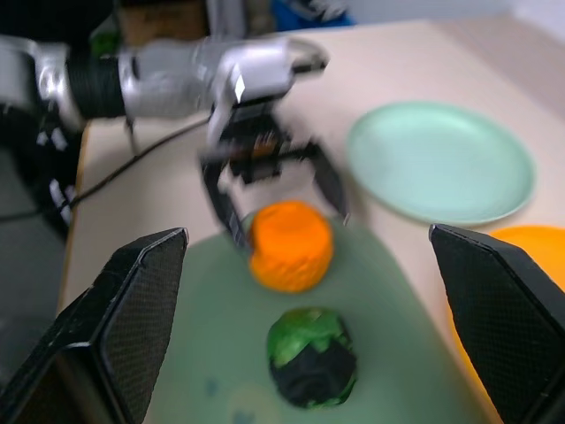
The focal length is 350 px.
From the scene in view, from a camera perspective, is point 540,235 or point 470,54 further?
point 470,54

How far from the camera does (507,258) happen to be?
72mm

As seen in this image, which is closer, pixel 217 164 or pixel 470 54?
pixel 217 164

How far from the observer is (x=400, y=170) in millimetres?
391

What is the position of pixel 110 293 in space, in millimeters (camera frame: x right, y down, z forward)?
(-31, 15, 63)

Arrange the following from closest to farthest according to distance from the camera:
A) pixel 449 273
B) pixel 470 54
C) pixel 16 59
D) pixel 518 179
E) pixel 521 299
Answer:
pixel 521 299
pixel 449 273
pixel 16 59
pixel 518 179
pixel 470 54

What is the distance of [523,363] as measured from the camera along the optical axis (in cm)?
6.4

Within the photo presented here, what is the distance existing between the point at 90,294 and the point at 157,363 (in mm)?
25

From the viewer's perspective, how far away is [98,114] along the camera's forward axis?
0.956ft

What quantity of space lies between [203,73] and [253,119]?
5.9 centimetres

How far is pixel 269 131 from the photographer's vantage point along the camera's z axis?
0.892 ft

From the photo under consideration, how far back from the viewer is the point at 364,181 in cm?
37.3

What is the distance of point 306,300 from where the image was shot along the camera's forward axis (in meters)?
0.288

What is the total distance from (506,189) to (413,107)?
0.156m

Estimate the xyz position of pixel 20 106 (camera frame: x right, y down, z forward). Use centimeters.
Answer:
(-20.1, -8.1, 26.2)

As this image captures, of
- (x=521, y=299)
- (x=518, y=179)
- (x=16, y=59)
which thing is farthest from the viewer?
(x=518, y=179)

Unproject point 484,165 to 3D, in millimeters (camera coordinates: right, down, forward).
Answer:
(228, -52, 393)

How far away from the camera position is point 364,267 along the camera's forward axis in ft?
1.015

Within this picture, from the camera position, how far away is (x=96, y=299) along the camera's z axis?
0.062 metres

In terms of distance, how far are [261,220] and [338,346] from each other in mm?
107

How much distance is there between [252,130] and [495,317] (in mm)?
224
